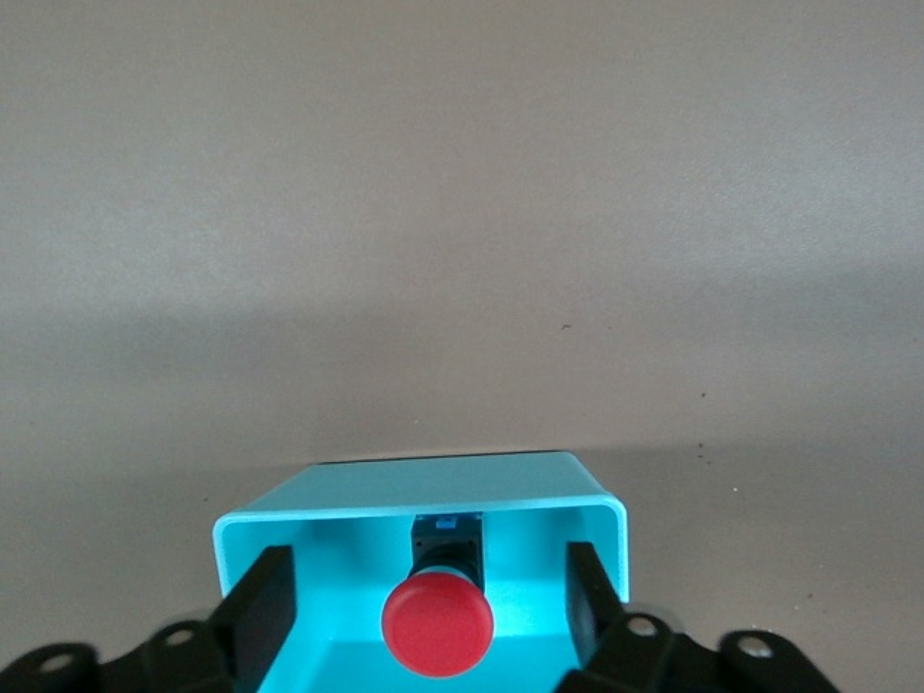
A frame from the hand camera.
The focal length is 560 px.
Question: How deep is the blue bin near [420, 487] relative to the fingertips, in the gripper's pointing direction in metres?
Answer: 0.052 metres along the approach axis.

Question: sideways move needed to align with the blue bin near [420, 487] in metres?
Answer: Should be 0.007 metres to the left.

Question: Estimate the straight-line distance from the gripper tips to the red button near [438, 625]. In metres, please.
Answer: 0.038 metres away.

Question: The blue bin near [420, 487] relative to the end effector axis, up/down, as seen from the wrist camera in metres?
Answer: You need 0.006 metres up.

